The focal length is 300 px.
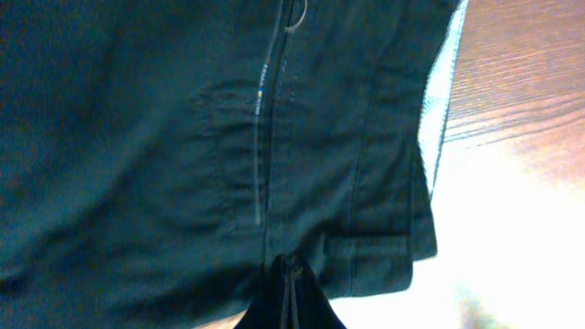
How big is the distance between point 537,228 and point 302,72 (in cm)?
28.7

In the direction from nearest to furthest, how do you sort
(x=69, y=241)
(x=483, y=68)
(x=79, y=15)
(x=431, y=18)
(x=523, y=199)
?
(x=79, y=15) < (x=69, y=241) < (x=431, y=18) < (x=483, y=68) < (x=523, y=199)

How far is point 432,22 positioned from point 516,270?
0.261 m

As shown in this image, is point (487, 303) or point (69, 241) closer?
point (69, 241)

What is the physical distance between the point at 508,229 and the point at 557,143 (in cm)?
9.0

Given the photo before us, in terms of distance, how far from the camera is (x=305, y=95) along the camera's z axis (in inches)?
7.37

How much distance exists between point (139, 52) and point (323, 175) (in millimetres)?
129

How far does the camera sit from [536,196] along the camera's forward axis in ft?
0.914

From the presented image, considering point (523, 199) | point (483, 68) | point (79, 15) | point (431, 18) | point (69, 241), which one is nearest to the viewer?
point (79, 15)

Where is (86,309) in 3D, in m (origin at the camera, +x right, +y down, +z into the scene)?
(-0.119, 0.083, 0.169)

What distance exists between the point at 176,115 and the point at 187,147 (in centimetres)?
1.9

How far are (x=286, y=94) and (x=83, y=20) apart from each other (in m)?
0.109

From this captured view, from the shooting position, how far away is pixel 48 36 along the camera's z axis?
140 mm

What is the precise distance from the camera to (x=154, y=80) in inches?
6.21

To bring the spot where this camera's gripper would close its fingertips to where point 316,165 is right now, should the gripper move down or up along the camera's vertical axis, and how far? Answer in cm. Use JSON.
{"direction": "up", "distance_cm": 3.3}

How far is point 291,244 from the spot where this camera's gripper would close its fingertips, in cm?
11.0

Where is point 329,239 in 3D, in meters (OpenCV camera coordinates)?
(0.026, 0.054, 0.214)

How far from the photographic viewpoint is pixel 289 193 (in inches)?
7.72

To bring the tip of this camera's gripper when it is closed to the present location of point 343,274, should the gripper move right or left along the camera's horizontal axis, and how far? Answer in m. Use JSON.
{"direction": "right", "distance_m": 0.038}

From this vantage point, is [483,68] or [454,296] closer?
[483,68]

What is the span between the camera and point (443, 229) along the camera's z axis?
252mm

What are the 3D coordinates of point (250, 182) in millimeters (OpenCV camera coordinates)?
(-27, 11, 188)

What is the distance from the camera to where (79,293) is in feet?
0.550

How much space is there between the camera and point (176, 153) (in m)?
0.172

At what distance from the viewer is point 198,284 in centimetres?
18.9

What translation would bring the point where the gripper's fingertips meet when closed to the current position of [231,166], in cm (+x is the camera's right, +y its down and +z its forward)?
(-3.7, -3.3, 8.8)

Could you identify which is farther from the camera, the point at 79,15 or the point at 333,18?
the point at 333,18
